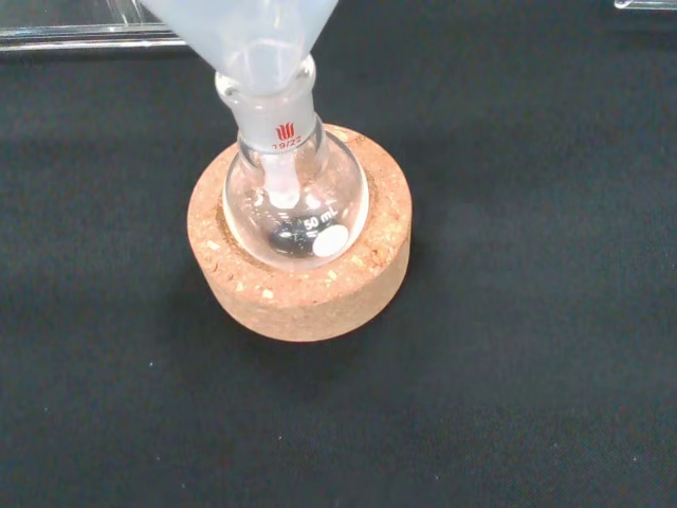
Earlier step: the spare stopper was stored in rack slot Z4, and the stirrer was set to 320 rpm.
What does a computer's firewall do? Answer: It monitors network traffic and blocks connections that its rules don't allow.
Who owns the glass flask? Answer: Can't tell from the photo.
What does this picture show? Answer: A round-bottom glass flask sits in a cork ring on a dark surface, with a translucent funnel in its neck.
please estimate depth for the flask at [296, 206]
No need to be exact. Answer: 203 mm
Estimate how far from the lens the surface at [475, 270] is. No need to be exact. Answer: 241 mm
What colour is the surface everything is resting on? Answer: Black.
Does the surface at [624, 346] or the surface at [424, 101] sit farther from the camera? Answer: The surface at [424, 101]
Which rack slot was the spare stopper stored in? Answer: The spare stopper was stored in rack slot Z4.
